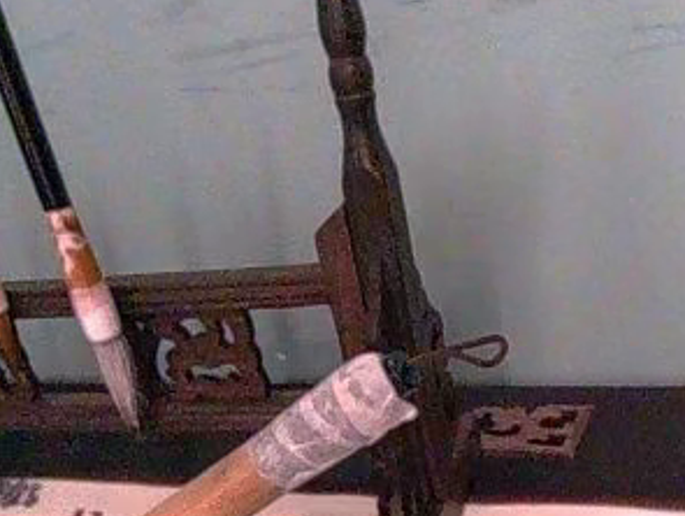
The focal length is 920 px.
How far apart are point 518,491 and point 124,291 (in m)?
0.156

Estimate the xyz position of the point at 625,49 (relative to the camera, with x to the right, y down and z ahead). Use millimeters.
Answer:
(105, -77, 336)

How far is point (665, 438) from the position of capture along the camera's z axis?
1.113 ft

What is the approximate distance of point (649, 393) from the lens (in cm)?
37.2

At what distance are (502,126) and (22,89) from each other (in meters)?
0.175

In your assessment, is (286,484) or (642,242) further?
(642,242)

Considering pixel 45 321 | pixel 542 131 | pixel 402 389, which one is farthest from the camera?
pixel 45 321

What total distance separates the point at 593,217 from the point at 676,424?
0.090 meters

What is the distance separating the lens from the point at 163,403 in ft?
1.080

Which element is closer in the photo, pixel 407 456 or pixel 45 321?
pixel 407 456

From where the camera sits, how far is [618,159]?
0.353 meters

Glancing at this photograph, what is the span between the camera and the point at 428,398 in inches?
11.64

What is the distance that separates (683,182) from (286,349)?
205 millimetres

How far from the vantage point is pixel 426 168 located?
0.387 m

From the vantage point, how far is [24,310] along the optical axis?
33.2 cm

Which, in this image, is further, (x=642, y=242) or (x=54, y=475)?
(x=54, y=475)

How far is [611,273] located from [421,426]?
129mm

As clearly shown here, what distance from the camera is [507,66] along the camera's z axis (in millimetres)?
356

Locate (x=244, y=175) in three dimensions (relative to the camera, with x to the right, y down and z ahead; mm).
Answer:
(-42, -36, 427)

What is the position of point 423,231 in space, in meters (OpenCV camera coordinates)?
(0.036, -0.011, 0.400)

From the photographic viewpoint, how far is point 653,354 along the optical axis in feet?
1.240

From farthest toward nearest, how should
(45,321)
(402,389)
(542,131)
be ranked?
(45,321)
(542,131)
(402,389)

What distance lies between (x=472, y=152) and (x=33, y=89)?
0.209 meters
